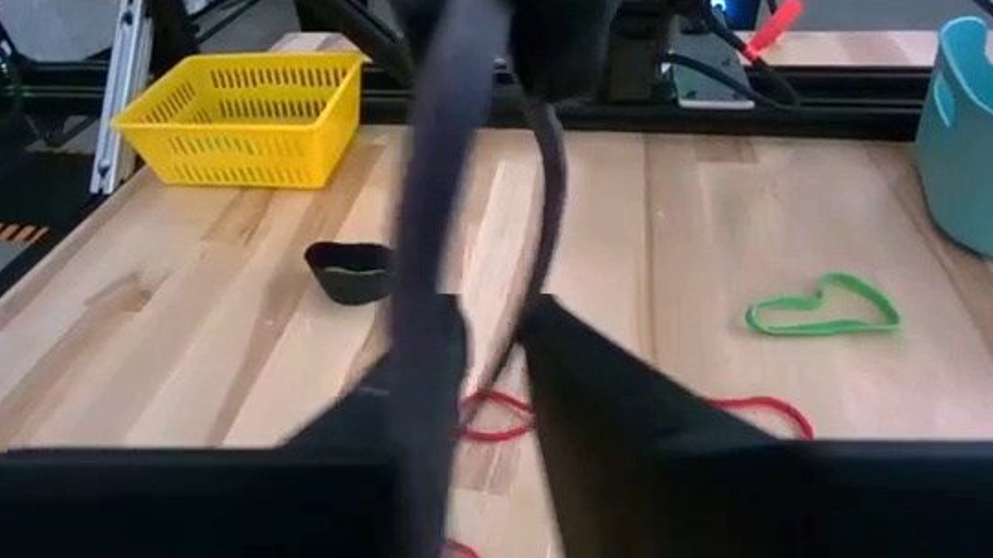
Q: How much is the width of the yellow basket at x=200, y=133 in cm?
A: 16.3cm
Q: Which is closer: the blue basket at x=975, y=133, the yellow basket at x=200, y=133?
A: The blue basket
